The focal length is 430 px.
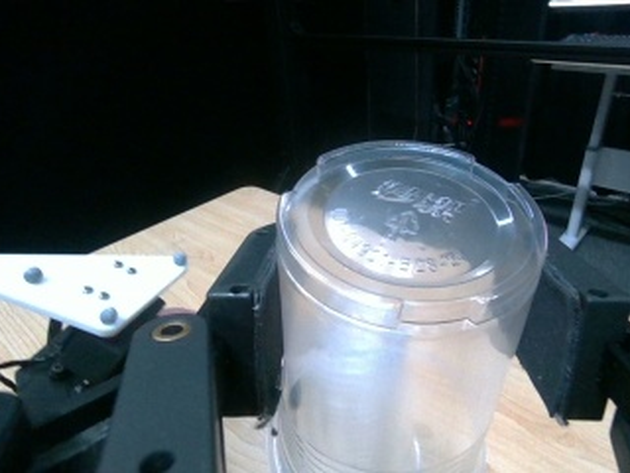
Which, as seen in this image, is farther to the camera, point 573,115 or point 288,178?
point 573,115

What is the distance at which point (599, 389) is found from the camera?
0.069 m

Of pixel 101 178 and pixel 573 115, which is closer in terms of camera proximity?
pixel 101 178

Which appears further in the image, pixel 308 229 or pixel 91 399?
pixel 91 399

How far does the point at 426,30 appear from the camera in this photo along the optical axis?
1.440m

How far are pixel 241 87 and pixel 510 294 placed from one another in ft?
4.777

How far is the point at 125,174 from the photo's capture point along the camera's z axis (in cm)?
120.4

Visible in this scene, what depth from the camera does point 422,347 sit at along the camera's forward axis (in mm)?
64

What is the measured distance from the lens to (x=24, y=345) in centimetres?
47.5

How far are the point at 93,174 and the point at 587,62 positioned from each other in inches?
47.86

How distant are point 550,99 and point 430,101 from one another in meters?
0.671

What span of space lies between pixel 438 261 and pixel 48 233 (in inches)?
48.30

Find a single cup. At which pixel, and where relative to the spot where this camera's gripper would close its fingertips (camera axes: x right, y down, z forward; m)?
[400, 318], offset (-0.007, 0.005, -0.050)

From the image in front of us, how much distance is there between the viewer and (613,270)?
4.786ft

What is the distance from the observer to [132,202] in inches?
48.92

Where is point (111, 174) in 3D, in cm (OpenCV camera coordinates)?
(-53.3, -16.4, 117.7)

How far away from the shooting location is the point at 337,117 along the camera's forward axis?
1.679 meters

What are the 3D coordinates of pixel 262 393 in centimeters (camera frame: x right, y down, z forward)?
(-0.9, 2.7, 7.4)
